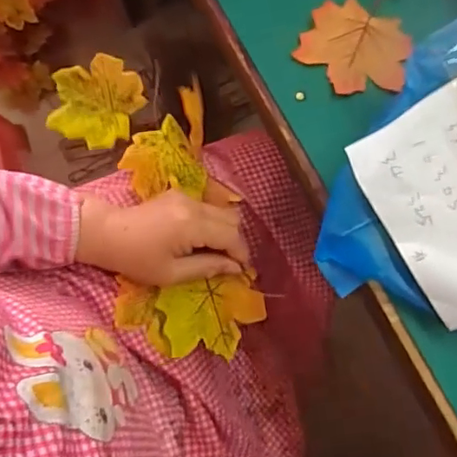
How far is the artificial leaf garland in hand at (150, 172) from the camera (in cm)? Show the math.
Endpoints: (106, 54), (209, 351)
True span ≈ 28.6 cm
Span in the image = √((209 − 106)² + (351 − 54)²) = 314 px
Focal length ≈ 530 px
Distance = focal length × true span / span in the image = 530 × 28.6 / 314 = 48.3 cm
